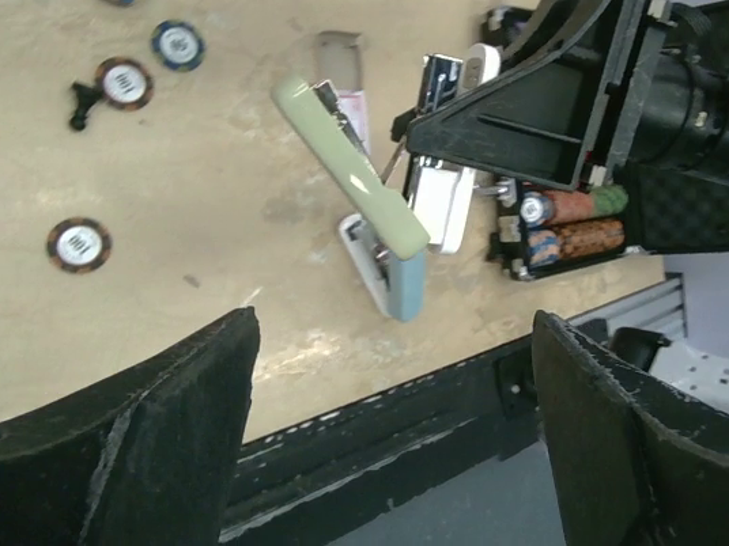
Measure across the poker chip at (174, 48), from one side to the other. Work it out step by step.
Actual size ≈ 3.4 cm
Edge pixels: (161, 59), (195, 31)
Apparent size = sqrt((195 - 161)^2 + (59 - 31)^2) = 44 px
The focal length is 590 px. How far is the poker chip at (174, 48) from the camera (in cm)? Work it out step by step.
Depth = focal length * actual size / apparent size = 590 * 3.4 / 44 = 45.6 cm
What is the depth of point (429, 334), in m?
0.599
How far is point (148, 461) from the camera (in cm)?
8.5
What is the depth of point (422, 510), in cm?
57.7
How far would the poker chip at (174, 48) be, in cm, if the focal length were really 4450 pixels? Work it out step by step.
Depth = focal length * actual size / apparent size = 4450 * 3.4 / 44 = 343.9 cm
